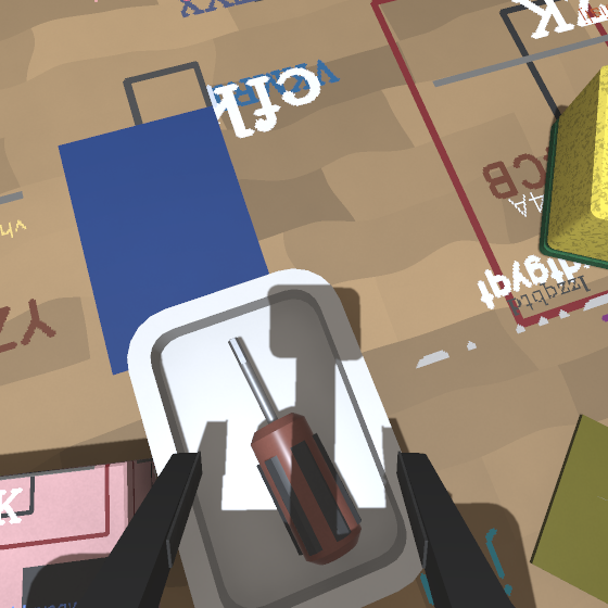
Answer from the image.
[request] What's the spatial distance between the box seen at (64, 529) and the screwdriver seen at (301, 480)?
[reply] 7.0 cm.
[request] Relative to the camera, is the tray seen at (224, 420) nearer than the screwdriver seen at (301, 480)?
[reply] Nope.
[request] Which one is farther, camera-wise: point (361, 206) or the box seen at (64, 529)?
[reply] Point (361, 206).
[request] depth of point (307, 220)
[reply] 20.6 cm.
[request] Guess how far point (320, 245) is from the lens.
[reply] 20.4 cm.
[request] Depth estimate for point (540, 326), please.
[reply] 19.8 cm.
